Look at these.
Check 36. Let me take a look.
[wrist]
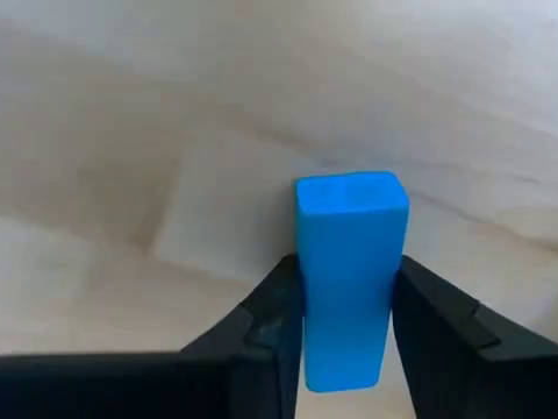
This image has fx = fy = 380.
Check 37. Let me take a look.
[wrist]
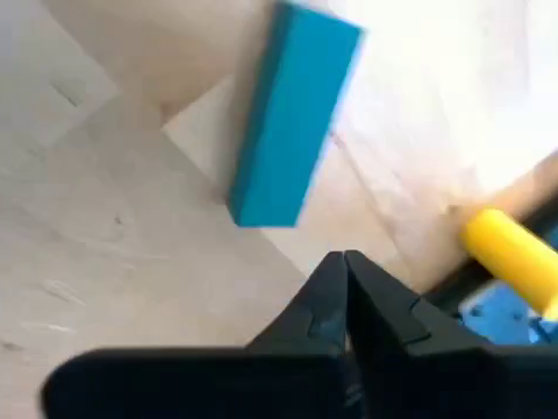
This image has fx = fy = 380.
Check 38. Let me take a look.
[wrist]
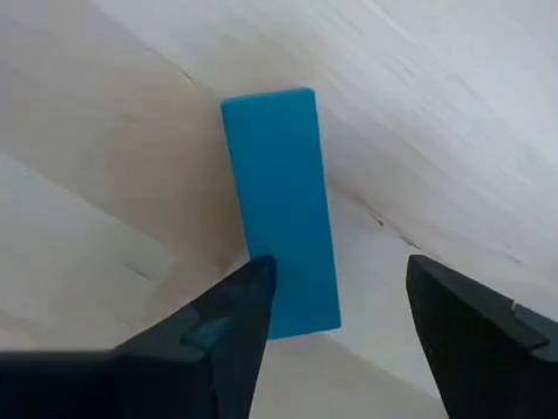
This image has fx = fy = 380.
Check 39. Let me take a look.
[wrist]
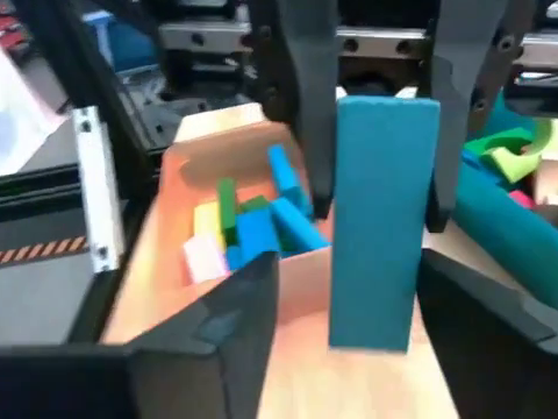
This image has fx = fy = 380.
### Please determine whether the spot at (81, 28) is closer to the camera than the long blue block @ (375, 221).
No

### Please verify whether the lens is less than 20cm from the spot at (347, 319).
Yes

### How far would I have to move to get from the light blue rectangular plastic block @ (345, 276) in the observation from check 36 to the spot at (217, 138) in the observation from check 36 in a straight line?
Just about 4.6cm.

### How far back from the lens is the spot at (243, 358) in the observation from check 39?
It's 7.0cm away.

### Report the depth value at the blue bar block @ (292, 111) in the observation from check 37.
The blue bar block @ (292, 111) in the observation from check 37 sits about 12.2cm away.

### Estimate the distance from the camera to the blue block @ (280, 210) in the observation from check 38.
9.8cm.

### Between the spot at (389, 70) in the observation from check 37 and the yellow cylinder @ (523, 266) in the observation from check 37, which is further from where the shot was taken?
The yellow cylinder @ (523, 266) in the observation from check 37 is further away.

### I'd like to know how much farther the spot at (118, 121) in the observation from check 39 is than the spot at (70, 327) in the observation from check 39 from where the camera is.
Depth difference is 6.7cm.

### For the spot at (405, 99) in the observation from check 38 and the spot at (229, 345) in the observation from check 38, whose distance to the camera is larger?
It would be the spot at (405, 99) in the observation from check 38.

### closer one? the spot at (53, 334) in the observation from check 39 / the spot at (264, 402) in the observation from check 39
The spot at (264, 402) in the observation from check 39 is closest.

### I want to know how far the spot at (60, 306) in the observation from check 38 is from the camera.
I'd say 11.8cm.

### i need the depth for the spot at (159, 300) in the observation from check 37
About 16.2cm from the camera.

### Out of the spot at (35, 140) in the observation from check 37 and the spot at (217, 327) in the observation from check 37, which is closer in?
Closer: the spot at (35, 140) in the observation from check 37

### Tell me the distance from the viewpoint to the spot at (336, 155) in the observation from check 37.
It's roughly 15.2cm from the lens.

